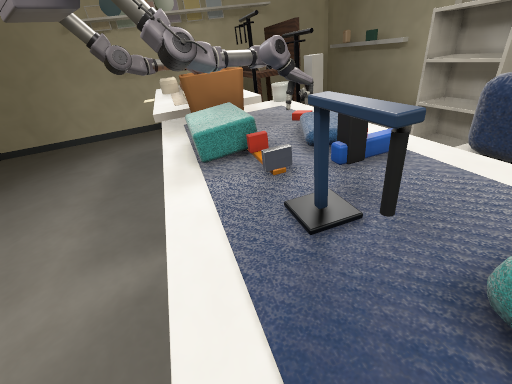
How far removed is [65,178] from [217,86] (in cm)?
259.0

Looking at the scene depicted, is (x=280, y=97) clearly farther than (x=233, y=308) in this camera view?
Yes

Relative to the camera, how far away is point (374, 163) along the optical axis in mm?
590

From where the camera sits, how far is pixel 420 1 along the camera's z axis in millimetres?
2883

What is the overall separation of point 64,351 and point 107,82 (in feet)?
12.712

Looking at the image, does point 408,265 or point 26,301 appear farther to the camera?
point 26,301

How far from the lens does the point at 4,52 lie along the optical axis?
3.305 meters

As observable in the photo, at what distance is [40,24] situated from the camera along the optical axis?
3301mm

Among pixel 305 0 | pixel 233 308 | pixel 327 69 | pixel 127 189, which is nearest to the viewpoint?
pixel 233 308

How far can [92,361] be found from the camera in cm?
99.6

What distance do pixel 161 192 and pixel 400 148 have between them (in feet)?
7.206

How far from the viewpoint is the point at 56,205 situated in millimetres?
2239

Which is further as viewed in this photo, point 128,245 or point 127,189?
point 127,189

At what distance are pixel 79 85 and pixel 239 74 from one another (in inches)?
148.09

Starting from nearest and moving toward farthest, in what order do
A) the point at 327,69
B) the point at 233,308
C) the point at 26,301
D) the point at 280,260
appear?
the point at 233,308, the point at 280,260, the point at 26,301, the point at 327,69

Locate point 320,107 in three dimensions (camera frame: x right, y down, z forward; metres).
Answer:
(0.085, -0.111, 0.332)

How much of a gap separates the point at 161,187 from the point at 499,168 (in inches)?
88.43

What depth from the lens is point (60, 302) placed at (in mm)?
1274

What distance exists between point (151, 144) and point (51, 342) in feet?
9.412

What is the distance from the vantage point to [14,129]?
368.5cm

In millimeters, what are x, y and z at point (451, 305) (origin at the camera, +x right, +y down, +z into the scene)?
(211, 122, 272)

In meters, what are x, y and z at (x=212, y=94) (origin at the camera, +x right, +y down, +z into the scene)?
(-0.194, -0.435, 1.126)

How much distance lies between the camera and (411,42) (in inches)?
122.45
